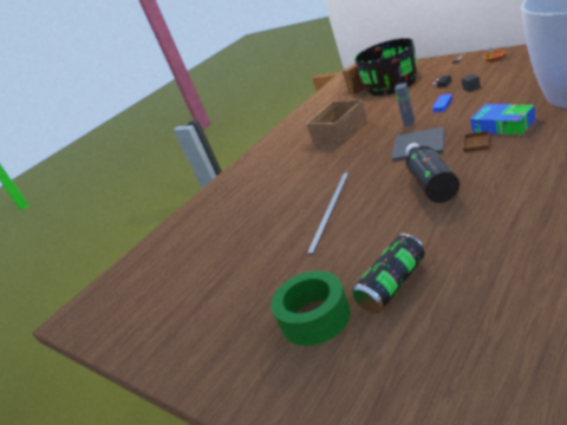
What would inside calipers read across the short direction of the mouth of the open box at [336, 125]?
94 millimetres
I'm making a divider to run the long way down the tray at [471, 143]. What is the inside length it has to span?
61 millimetres
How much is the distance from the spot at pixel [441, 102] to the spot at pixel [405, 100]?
114 millimetres
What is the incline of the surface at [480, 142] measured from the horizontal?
4 degrees
